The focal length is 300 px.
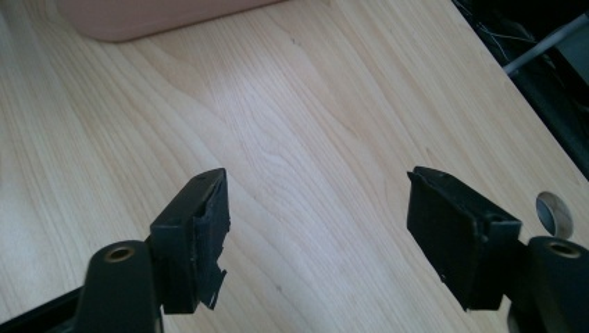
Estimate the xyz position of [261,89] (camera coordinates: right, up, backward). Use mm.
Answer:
(-25, 63, -244)

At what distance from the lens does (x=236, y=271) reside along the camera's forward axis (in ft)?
0.628

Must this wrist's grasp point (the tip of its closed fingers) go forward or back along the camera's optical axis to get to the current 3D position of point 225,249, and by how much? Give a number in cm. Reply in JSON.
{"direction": "forward", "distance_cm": 8.2}

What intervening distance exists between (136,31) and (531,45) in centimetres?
194.8

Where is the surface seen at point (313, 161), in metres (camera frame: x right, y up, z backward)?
(0.016, 0.004, -0.236)

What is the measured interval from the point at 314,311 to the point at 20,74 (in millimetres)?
244

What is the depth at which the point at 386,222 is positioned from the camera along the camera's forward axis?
0.239 m

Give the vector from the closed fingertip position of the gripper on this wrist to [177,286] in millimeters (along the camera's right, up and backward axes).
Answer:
(-36, -19, 43)

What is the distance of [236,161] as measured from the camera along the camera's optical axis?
216 millimetres

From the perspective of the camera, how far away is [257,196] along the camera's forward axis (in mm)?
213

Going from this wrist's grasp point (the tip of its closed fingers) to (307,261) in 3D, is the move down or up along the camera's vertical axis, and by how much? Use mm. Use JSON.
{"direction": "down", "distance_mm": 57}

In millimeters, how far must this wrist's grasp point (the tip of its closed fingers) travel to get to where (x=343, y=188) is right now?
129

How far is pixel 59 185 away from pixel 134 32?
118 mm

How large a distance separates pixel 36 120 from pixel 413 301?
0.283 m

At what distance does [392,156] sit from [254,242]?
0.142m

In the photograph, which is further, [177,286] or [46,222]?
[46,222]

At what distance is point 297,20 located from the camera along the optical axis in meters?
0.283

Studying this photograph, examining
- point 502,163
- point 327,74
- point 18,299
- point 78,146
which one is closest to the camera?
point 18,299

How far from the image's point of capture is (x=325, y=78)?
269 millimetres

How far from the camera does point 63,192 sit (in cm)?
17.6

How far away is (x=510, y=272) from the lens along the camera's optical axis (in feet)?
0.224

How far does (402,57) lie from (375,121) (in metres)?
0.093

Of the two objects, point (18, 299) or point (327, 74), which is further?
point (327, 74)

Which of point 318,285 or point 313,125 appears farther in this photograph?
point 313,125

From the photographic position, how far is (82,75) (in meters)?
0.203

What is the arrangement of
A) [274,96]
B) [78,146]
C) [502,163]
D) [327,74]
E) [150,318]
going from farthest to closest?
1. [502,163]
2. [327,74]
3. [274,96]
4. [78,146]
5. [150,318]

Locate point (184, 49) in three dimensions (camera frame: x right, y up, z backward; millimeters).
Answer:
(-85, 92, -234)
